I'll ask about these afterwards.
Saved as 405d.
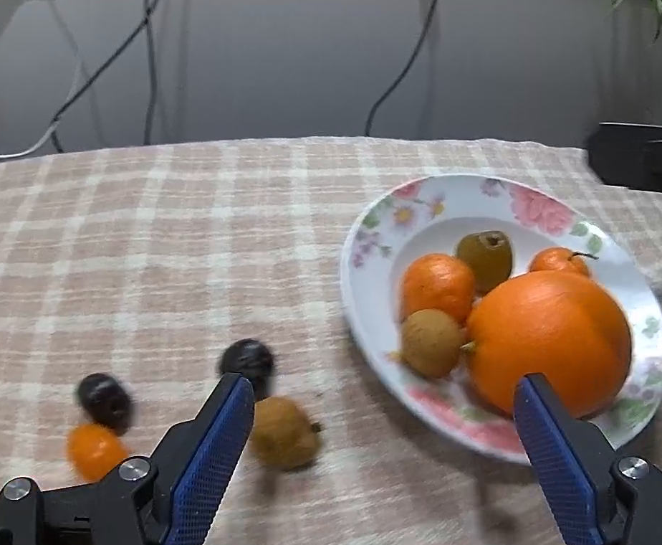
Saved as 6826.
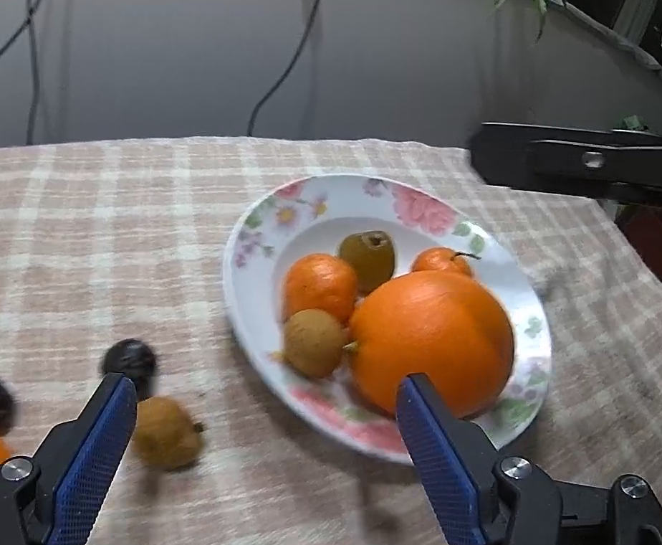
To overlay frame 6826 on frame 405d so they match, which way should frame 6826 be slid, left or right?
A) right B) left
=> A) right
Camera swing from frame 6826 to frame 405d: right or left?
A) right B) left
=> B) left
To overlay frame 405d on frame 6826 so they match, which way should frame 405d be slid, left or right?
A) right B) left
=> B) left
